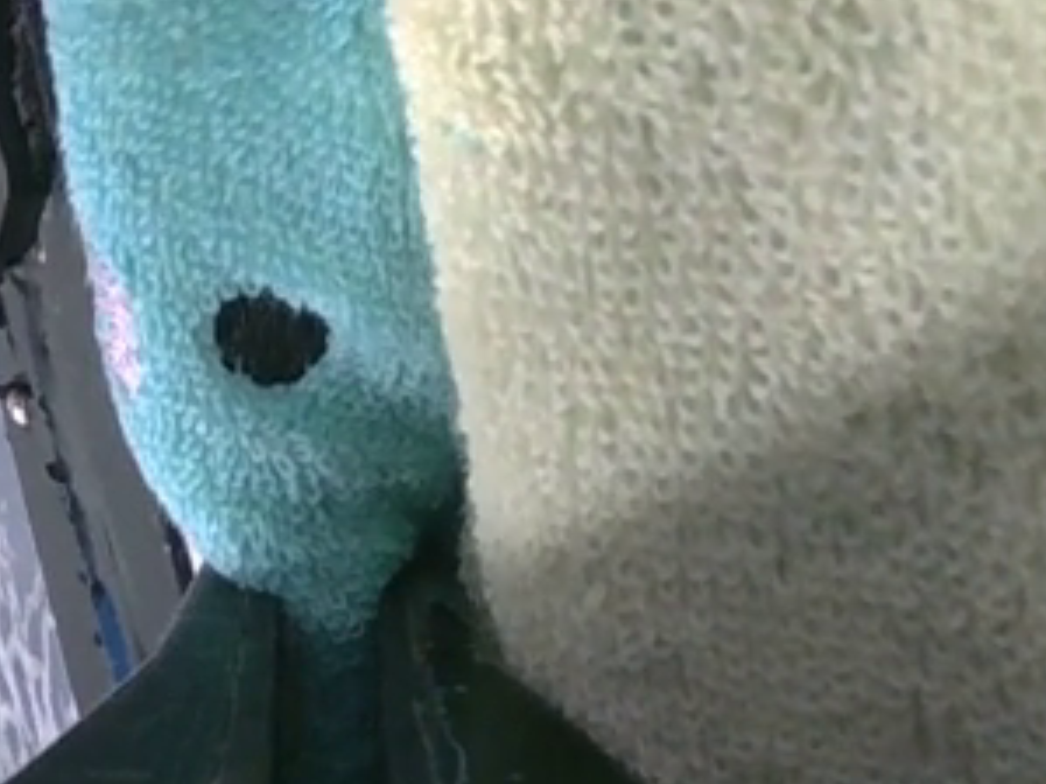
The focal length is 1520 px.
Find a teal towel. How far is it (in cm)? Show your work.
Pixel: (218, 15)
Opposite edges: (96, 277), (421, 227)
Size in pixels = √((421 − 96)² + (277 − 227)²) = 329 px
True size ≈ 2.6 cm
Depth = focal length × true size / size in pixels = 1520 × 2.6 / 329 = 12.0 cm
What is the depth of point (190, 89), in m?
0.11
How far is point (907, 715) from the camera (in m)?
0.09
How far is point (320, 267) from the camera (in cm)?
11.1
